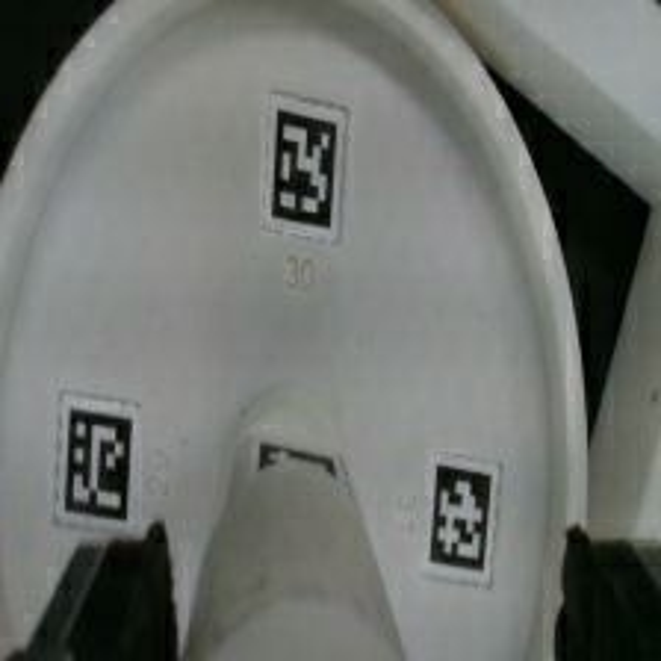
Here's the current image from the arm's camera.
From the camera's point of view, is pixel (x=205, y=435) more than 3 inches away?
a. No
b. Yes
b
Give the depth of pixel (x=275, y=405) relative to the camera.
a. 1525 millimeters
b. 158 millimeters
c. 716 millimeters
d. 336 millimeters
b
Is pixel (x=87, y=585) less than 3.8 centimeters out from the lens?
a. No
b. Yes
a
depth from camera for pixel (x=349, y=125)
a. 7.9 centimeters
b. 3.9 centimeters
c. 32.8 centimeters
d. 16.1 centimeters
d
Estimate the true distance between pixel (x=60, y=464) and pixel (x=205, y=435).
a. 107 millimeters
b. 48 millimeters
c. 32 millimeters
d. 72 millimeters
b
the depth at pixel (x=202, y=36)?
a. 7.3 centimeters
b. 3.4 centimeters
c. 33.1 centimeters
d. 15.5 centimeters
d
